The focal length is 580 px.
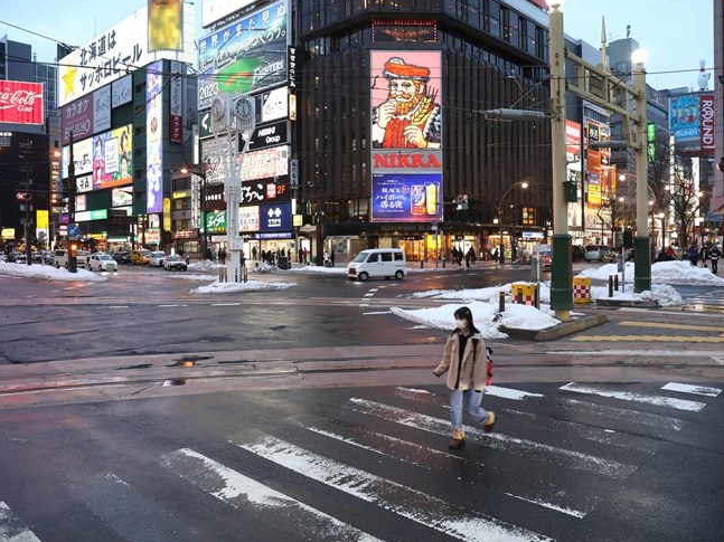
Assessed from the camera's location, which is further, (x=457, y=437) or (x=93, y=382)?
(x=93, y=382)

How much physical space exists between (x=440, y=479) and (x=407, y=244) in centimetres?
6119

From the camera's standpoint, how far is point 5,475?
5407mm

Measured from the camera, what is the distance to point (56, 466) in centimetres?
561

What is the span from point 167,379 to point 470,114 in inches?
2470

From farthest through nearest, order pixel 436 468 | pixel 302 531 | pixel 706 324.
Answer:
pixel 706 324 > pixel 436 468 > pixel 302 531

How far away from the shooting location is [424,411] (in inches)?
288

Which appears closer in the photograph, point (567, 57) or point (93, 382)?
point (93, 382)

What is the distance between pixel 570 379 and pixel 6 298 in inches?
924

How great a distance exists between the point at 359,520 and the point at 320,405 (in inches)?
136

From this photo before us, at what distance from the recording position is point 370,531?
4.14 m

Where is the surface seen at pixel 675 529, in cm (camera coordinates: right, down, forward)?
(227, 187, 409)

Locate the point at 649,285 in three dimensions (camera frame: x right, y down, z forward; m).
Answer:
(10.48, 0.53, 20.67)

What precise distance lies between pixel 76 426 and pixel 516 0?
81037mm

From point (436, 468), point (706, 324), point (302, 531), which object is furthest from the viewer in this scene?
point (706, 324)

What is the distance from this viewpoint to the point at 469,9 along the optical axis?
6714 centimetres

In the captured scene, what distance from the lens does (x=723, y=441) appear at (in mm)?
5914

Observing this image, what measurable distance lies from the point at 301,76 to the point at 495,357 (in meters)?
65.7

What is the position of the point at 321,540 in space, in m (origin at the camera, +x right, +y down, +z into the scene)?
(-0.28, 1.87, 4.03)

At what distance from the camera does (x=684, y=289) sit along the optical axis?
25009 mm

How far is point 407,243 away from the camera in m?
65.9

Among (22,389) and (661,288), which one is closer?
(22,389)

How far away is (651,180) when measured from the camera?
51050 millimetres
